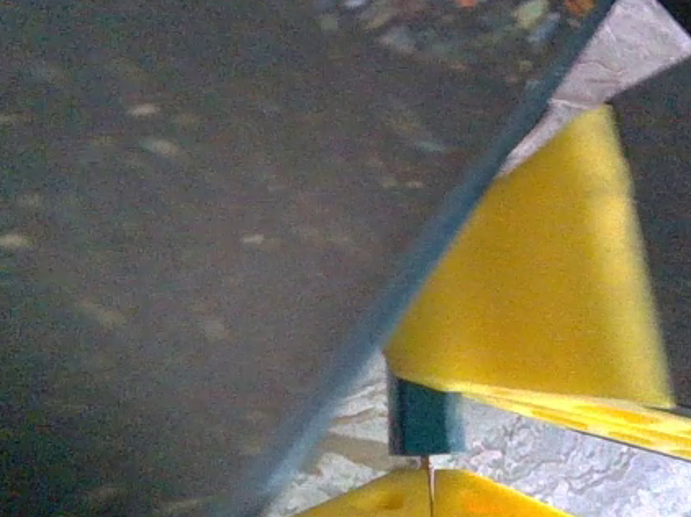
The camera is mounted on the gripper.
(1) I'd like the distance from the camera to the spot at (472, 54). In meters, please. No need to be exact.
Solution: 0.07 meters
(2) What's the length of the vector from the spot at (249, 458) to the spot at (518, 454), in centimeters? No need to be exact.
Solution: 12 centimeters
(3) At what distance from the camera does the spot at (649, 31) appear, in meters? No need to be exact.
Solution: 0.26 meters
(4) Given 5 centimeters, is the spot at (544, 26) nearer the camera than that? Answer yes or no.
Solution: No
